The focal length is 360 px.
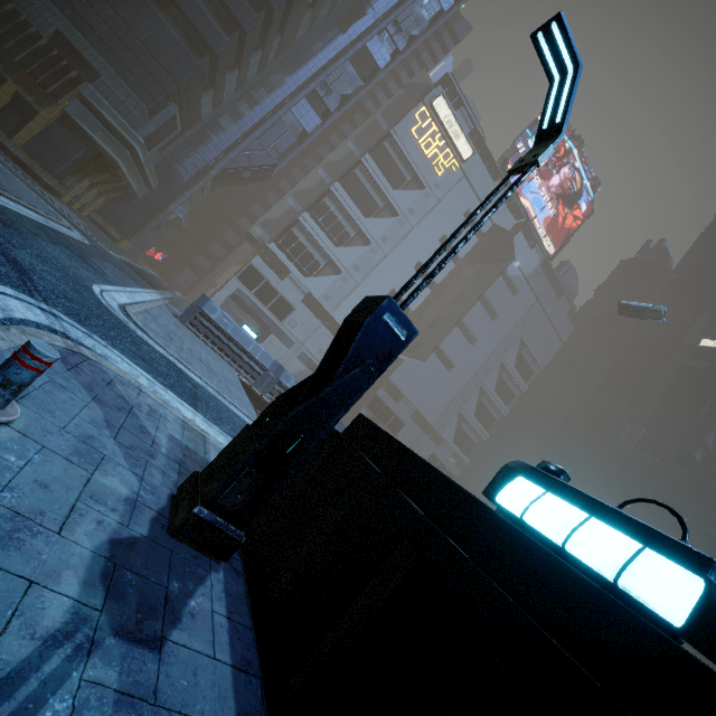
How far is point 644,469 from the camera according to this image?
49844 millimetres

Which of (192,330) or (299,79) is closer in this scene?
(192,330)

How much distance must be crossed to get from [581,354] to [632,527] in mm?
82722

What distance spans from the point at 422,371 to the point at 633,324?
159 ft

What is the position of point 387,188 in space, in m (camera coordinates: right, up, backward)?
(4.15, 23.73, -50.12)

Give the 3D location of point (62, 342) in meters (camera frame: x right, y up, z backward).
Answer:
(-3.96, 0.20, -4.79)

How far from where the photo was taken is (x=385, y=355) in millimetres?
3820

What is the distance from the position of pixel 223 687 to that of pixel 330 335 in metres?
48.2

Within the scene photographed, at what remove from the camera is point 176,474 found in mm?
4211

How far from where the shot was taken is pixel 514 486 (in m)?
2.50

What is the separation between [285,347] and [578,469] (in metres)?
49.8

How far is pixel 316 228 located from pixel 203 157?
53.3 ft

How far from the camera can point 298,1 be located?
92.2 feet

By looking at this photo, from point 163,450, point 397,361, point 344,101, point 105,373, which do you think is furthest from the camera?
point 397,361

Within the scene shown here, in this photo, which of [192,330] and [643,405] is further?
[643,405]

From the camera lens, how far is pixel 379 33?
42.6 meters

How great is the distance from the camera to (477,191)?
2213 inches

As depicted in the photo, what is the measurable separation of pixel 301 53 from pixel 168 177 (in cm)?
1844

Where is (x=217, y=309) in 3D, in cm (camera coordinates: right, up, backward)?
(-800, 277, -2041)

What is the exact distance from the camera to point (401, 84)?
6397 centimetres

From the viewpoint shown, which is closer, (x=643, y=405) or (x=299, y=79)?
(x=299, y=79)

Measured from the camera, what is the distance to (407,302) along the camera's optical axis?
12.9 ft

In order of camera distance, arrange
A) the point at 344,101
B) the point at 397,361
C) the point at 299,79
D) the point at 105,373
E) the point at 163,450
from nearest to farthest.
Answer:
1. the point at 163,450
2. the point at 105,373
3. the point at 299,79
4. the point at 344,101
5. the point at 397,361
